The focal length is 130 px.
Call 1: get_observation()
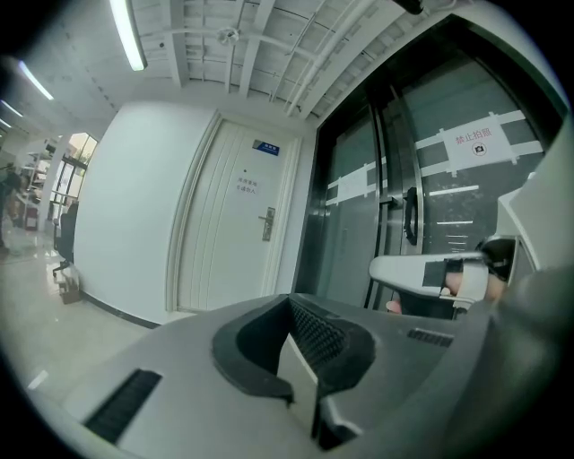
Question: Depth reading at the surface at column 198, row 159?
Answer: 3.5ft

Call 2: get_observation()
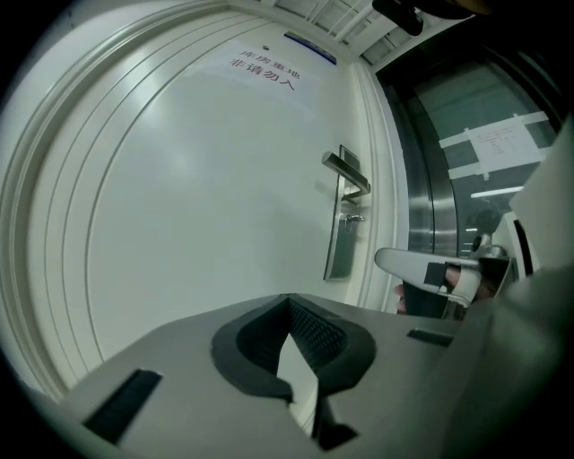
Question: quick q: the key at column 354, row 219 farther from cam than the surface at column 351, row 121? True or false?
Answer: false

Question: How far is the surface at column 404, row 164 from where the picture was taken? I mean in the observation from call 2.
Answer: 1.5ft

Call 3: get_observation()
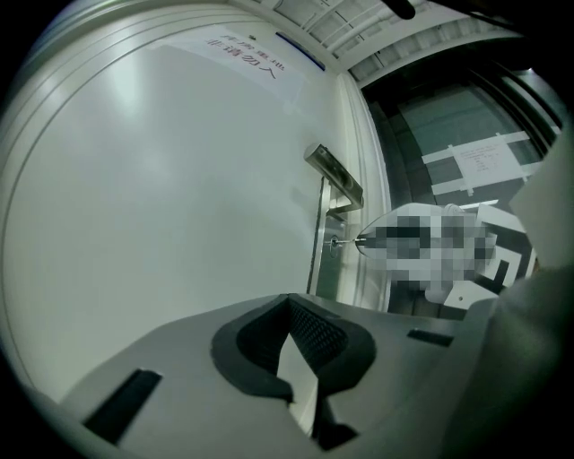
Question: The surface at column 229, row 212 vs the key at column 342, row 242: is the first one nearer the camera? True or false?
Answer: true

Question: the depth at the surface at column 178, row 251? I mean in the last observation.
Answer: 0.3ft

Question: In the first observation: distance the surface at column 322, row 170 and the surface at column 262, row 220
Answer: 2.9ft

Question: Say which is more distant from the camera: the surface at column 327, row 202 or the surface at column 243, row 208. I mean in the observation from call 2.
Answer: the surface at column 327, row 202

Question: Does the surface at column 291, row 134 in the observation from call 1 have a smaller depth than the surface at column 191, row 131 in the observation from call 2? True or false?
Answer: false

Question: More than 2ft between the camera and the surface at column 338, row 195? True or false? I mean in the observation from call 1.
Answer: true

